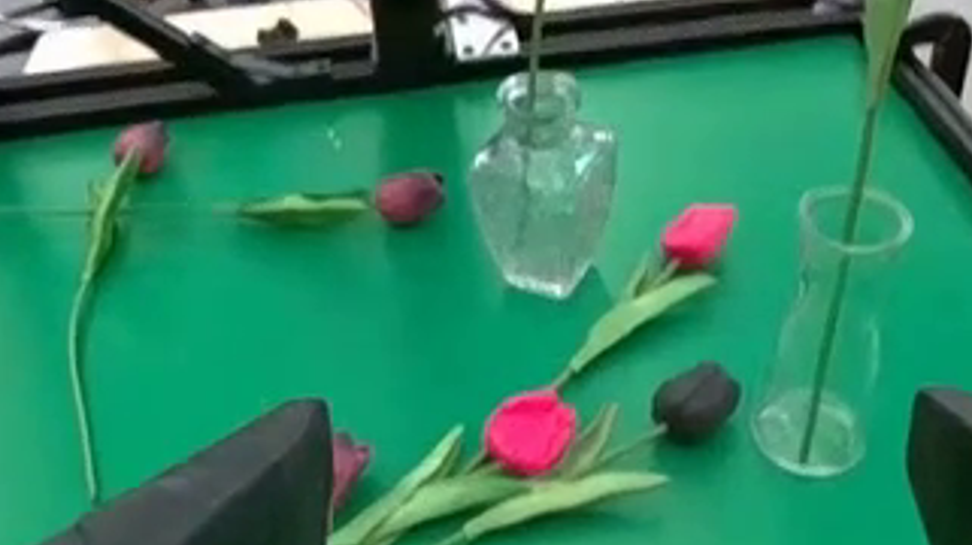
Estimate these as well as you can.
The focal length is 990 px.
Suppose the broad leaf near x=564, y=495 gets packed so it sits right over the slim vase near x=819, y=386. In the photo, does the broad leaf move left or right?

right

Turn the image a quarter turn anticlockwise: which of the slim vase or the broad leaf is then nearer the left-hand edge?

the slim vase

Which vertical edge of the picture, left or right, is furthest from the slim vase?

left

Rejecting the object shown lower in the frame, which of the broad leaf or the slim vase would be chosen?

the slim vase

